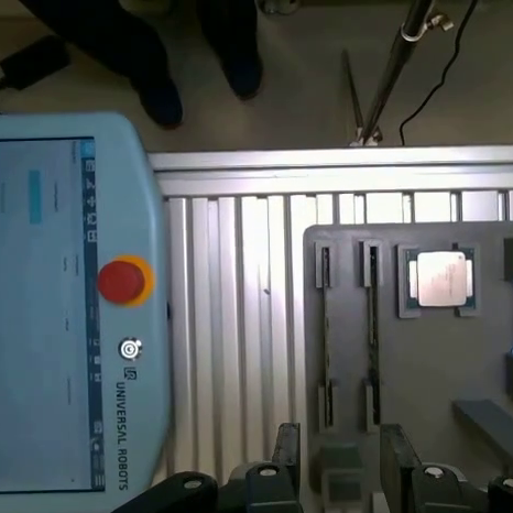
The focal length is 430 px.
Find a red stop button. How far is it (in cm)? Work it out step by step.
Pixel: (120, 281)
Opposite edges: (98, 282), (144, 282)
Span in pixels = 144 - 98 = 46 px
Real span ≈ 3.0 cm
Distance from the camera = focal length × real span / span in pixels = 430 × 3.0 / 46 = 28.0 cm
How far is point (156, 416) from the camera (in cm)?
31.4
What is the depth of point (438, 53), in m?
1.19
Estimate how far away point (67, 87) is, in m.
1.20
